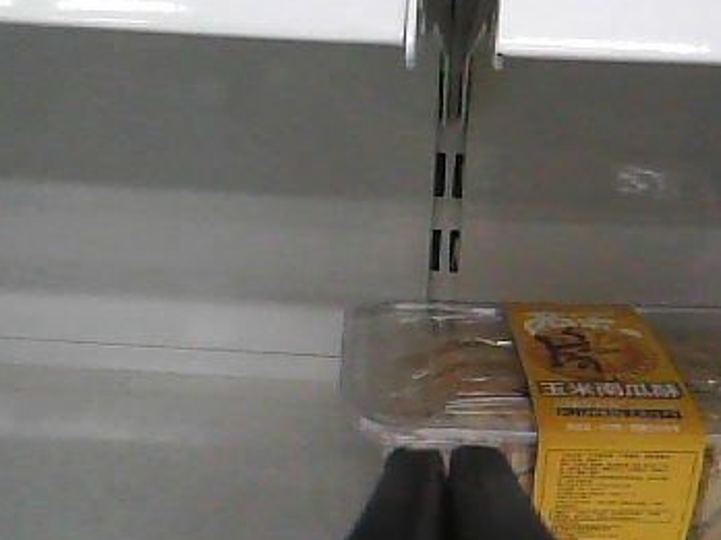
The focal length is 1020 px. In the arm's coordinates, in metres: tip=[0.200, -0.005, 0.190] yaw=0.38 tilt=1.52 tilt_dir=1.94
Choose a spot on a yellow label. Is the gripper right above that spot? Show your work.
Yellow label: pixel (601, 427)
Spot straight below the gripper: below the image
Offset right in the image ≈ 0.081 m
Offset up in the image ≈ 0.272 m
Image right, in the arm's axes = (cos(yaw), sin(yaw)) = (cos(0.38), sin(0.38)) = (0.929, 0.371)
Image up, in the arm's axes = (-sin(yaw), cos(yaw)) = (-0.371, 0.929)
Move = offset right * image right + offset up * image up = 0.081 * (0.929, 0.371) + 0.272 * (-0.371, 0.929) = (-0.026, 0.283) m
New position = tip + move = (0.200, -0.005) + (-0.026, 0.283) = (0.174, 0.278) m
Distance to move = sqrt((-0.026)^2 + 0.283^2) = 0.284 m
Lined up (within 0.02 m)? 0.284 >= 0.02, so no
